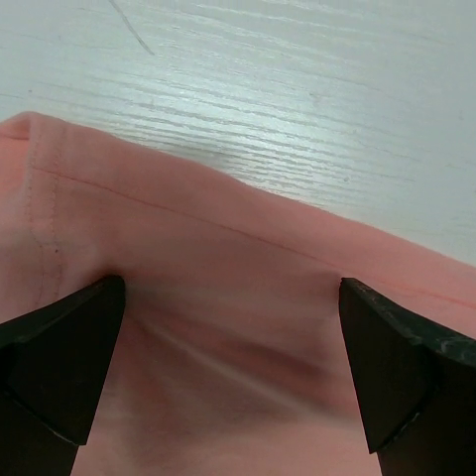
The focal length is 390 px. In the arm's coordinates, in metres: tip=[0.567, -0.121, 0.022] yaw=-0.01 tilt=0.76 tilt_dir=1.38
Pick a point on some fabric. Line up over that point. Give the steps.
Fabric: pixel (228, 379)
Where the gripper would land: (227, 283)
Offset right in the picture ≈ 0.000 m
Offset up in the picture ≈ -0.042 m
Picture right, in the arm's axes = (cos(yaw), sin(yaw)) = (cos(-0.01), sin(-0.01)) = (1.000, -0.010)
Picture up, in the arm's axes = (-sin(yaw), cos(yaw)) = (0.010, 1.000)
Move = offset right × picture right + offset up × picture up = 0.000 × (1.000, -0.010) + (-0.042) × (0.010, 1.000) = (0.000, -0.042) m
Goal = tip + move = (0.567, -0.121) + (0.000, -0.042) = (0.567, -0.163) m
Length of the move = √(0.000² + (-0.042)²) = 0.042 m
Lined up before the move (within 0.02 m)? 0.042 ≥ 0.02, so no
